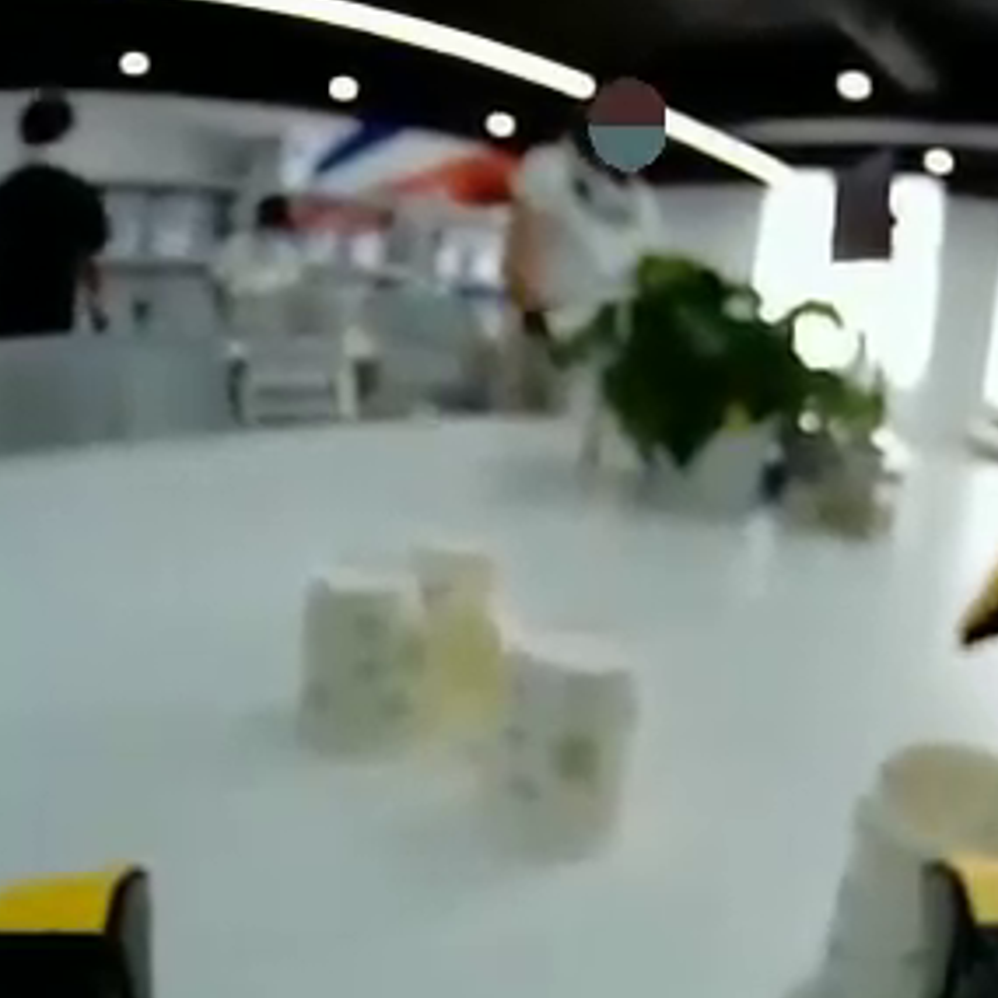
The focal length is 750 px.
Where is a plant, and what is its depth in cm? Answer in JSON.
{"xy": [688, 344], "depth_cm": 78.2}
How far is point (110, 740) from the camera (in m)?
0.324
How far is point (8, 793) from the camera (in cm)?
27.0
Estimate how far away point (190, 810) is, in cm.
28.8
